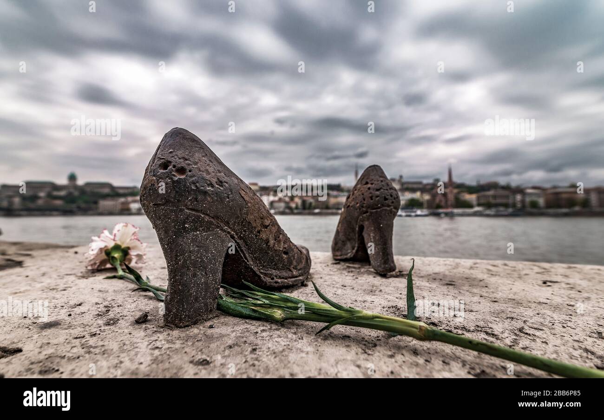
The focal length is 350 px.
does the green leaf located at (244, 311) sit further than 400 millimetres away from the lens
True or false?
False
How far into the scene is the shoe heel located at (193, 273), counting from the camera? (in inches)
9.3 inches
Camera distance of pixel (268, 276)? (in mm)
308 millimetres
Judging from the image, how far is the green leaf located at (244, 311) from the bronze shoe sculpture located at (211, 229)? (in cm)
6.0 centimetres
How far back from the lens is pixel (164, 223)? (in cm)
23.2 centimetres
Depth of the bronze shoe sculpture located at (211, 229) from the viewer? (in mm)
246 millimetres
